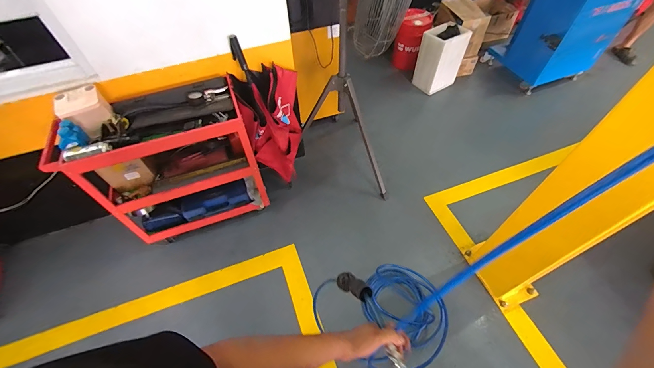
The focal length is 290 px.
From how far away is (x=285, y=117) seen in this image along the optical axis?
58.36 inches

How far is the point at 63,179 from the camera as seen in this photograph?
57.66 inches

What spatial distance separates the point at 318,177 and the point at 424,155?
93.1 cm

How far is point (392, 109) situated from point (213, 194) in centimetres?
150.4

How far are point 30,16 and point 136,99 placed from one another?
0.400m

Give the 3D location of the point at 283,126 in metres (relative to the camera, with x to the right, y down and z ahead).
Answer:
(-0.225, -0.297, 1.529)

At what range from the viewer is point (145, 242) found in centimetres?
169.3

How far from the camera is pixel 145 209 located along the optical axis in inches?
58.79

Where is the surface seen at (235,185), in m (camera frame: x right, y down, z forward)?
(-0.518, 0.010, 1.658)

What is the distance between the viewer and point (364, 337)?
0.567 meters

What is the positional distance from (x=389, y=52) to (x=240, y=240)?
1979 millimetres

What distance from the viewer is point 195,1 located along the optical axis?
1417mm

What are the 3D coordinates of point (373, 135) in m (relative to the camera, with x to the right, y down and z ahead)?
(0.363, -0.378, 2.298)

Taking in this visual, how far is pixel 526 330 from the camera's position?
136.4 centimetres

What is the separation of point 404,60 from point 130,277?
99.13 inches

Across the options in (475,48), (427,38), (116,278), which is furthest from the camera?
(475,48)

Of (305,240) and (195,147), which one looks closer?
(195,147)

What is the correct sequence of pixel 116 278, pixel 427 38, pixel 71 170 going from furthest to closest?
pixel 427 38 → pixel 116 278 → pixel 71 170

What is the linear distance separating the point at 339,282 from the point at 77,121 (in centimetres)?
125.4

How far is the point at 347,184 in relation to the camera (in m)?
1.952

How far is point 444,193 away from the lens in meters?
1.882

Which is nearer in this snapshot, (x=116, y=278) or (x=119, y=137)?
(x=119, y=137)

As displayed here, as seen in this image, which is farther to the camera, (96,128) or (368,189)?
(368,189)
